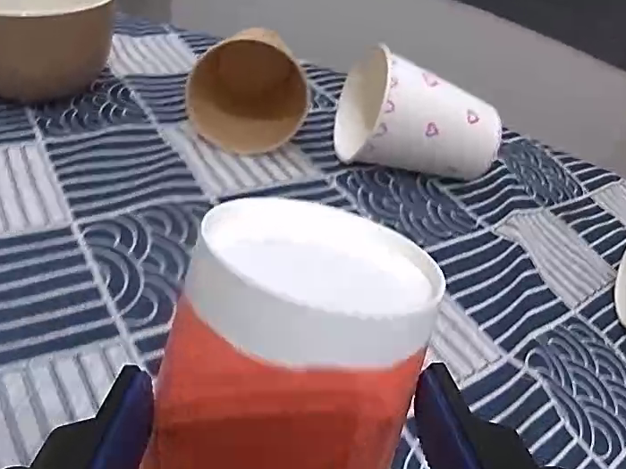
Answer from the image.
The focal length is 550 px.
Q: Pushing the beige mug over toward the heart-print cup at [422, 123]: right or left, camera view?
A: right
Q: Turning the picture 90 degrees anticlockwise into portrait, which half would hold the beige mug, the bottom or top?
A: bottom
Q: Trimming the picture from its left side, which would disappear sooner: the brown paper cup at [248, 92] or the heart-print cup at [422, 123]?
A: the brown paper cup
